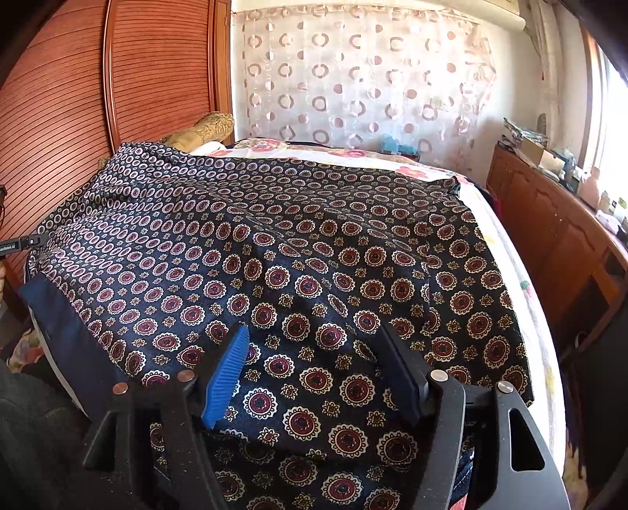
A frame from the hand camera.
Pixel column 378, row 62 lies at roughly 136.0 cm from the camera.
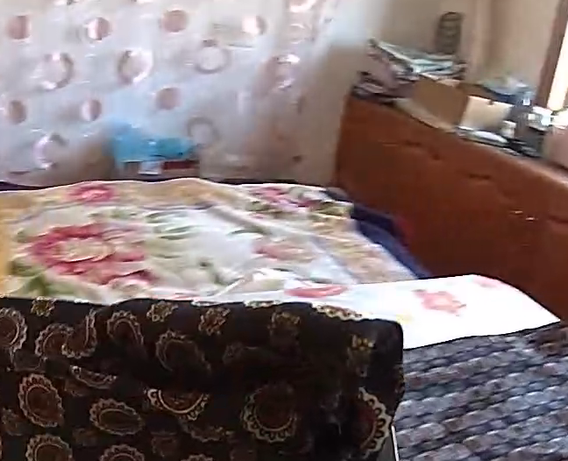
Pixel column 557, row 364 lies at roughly 38.2 cm from the camera.
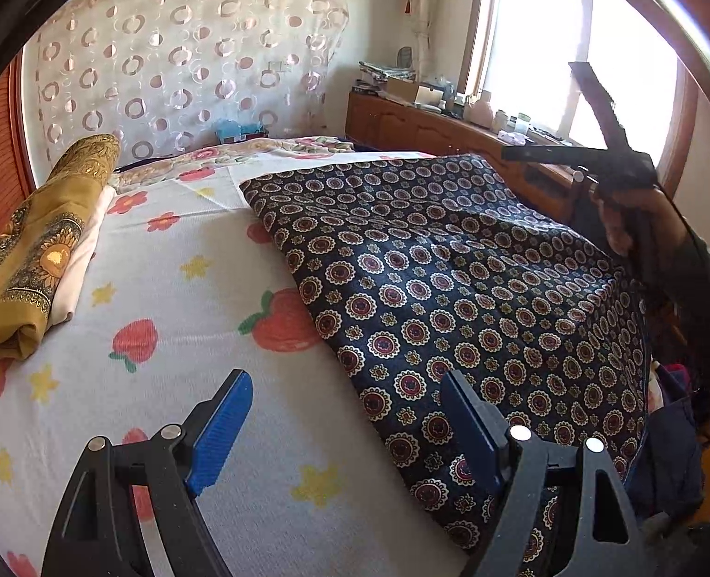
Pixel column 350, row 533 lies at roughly 8.2 cm from the camera.
